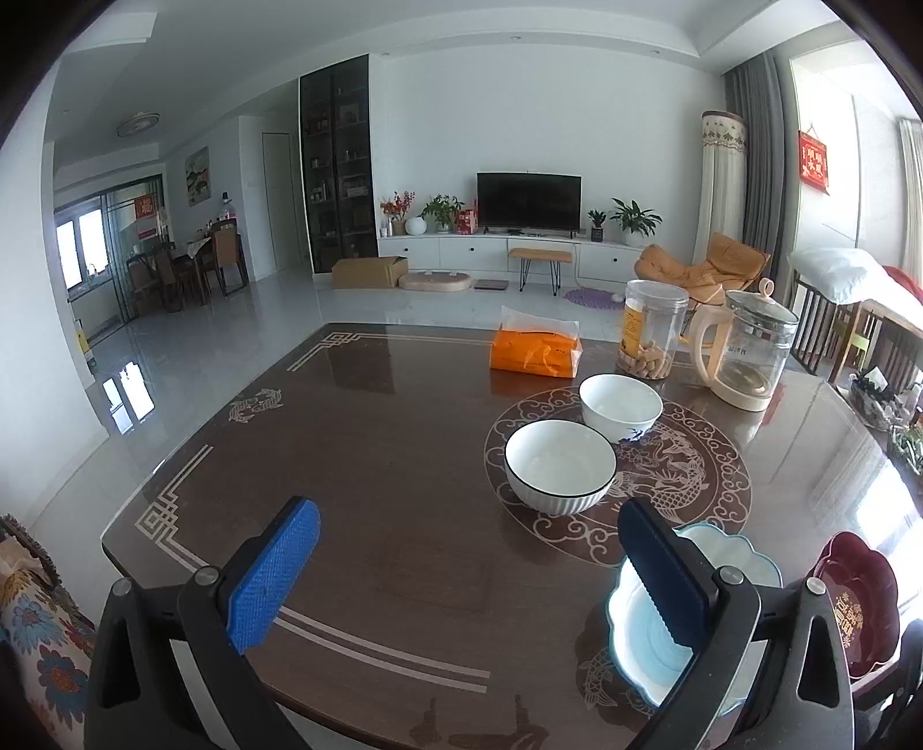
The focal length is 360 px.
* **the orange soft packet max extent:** 14.6cm.
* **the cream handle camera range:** 53.6cm.
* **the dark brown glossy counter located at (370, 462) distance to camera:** 42.0cm.
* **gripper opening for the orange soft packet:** 9.7cm.
